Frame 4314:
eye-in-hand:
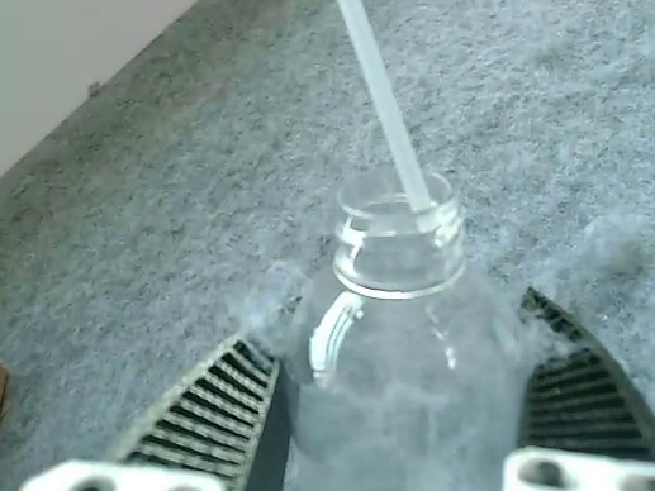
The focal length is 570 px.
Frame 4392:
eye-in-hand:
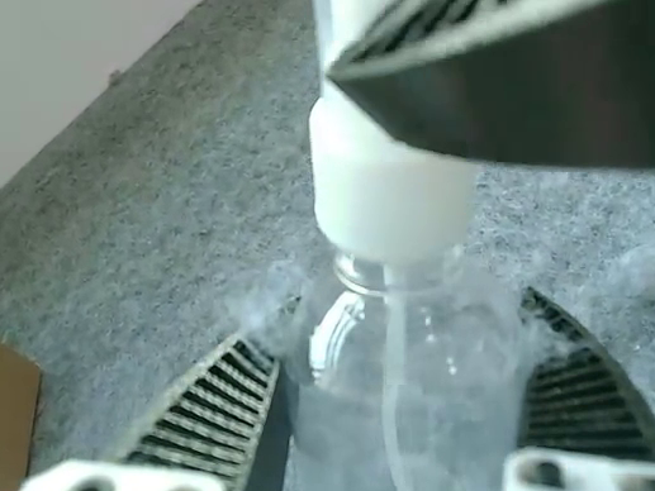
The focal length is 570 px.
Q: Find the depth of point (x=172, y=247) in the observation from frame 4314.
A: 31.4 centimeters.
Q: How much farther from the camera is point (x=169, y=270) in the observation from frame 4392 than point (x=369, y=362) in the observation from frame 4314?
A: 21.5 centimeters.
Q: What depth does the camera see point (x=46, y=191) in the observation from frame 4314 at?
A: 40.1 centimeters.
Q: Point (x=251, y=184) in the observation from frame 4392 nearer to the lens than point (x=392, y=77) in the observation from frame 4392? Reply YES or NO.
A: NO.
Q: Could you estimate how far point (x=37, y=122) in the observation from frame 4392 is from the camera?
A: 44.2 centimeters.
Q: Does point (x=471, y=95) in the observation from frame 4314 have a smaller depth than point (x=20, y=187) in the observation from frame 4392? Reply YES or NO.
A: YES.
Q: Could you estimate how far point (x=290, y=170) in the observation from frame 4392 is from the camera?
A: 32.7 centimeters.
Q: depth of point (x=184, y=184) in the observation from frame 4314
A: 34.6 centimeters.
